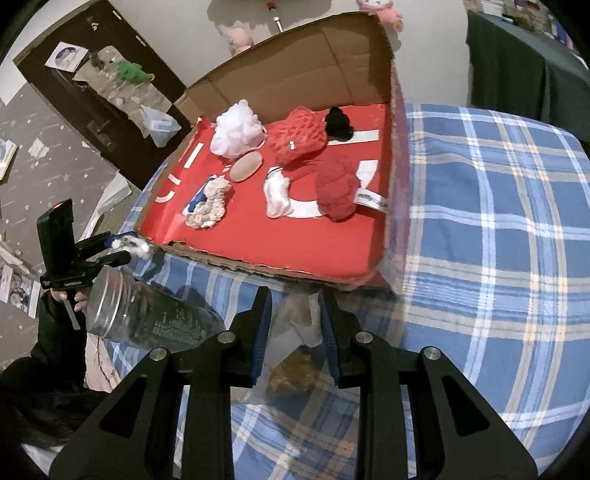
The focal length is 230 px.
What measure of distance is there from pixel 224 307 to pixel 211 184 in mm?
158

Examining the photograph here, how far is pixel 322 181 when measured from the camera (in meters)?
0.199

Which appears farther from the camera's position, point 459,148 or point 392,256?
point 459,148

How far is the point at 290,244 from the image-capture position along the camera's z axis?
8.50 inches

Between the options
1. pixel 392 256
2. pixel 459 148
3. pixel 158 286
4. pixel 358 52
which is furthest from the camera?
pixel 158 286

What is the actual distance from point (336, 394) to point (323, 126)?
284 mm

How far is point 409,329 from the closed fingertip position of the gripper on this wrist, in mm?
85

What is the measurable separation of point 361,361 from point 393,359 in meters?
0.012

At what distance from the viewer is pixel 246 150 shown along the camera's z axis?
0.329 meters

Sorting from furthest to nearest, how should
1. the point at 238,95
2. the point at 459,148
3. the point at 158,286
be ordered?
the point at 238,95 → the point at 158,286 → the point at 459,148

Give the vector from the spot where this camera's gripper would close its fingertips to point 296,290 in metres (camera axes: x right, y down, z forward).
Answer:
(0.002, 0.008, 0.054)

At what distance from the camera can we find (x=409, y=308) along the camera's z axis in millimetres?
142

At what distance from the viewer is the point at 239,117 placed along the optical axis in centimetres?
29.7

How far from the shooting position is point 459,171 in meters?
0.167

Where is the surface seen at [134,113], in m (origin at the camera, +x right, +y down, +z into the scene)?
(-0.992, -0.766, 1.015)

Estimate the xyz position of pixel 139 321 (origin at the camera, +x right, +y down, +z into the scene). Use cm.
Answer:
(-11.1, 6.2, 12.8)

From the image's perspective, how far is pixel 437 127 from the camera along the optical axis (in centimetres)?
20.3

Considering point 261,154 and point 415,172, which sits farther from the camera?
point 261,154

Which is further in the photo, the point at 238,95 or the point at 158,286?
the point at 238,95

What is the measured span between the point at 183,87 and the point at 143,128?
0.500m

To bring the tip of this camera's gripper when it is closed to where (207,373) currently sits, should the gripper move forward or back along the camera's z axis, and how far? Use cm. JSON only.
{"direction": "back", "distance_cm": 7.3}

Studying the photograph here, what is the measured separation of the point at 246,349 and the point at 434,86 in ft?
4.403

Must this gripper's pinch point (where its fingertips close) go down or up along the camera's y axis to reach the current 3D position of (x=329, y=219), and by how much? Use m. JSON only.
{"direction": "up", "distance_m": 0.051}

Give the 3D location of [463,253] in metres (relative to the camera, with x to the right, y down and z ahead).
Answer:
(0.130, 0.014, 0.138)

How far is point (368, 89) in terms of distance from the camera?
0.814ft

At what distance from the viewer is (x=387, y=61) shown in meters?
0.198

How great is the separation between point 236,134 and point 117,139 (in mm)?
1282
